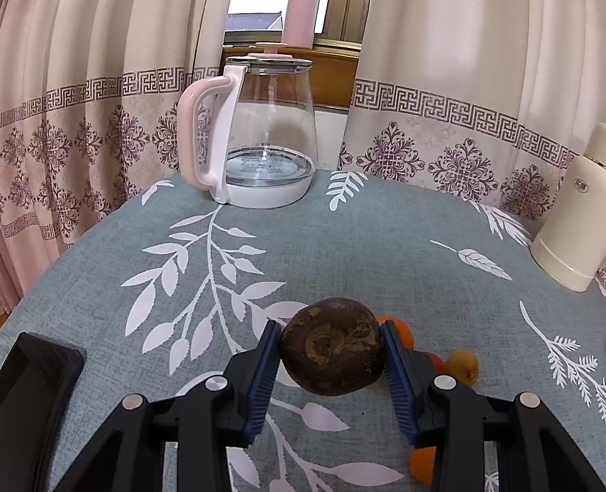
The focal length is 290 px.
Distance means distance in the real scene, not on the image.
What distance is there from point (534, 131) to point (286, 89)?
0.52m

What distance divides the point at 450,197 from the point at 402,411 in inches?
18.27

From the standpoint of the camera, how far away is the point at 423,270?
27.8 cm

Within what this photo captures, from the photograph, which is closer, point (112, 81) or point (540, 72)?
point (540, 72)

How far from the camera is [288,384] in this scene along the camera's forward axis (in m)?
0.17

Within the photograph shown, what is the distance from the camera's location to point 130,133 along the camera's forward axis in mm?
500

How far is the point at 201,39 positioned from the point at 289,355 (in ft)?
1.93

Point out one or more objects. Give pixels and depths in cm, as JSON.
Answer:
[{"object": "dark brown fruit", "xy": [332, 346], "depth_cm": 10.4}]

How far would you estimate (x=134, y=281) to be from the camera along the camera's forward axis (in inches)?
8.59

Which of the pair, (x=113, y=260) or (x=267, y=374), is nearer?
(x=267, y=374)

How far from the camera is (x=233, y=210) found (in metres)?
0.35

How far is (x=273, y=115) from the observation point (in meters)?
0.33

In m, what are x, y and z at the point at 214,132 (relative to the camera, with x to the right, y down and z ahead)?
(-0.108, -0.135, 0.317)

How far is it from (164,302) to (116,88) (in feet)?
1.85

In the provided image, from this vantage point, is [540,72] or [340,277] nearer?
[340,277]

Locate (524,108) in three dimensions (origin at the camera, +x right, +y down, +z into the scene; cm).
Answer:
(42.3, -27.7, 39.5)

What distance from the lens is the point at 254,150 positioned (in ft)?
1.14

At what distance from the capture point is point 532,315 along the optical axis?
0.752 ft
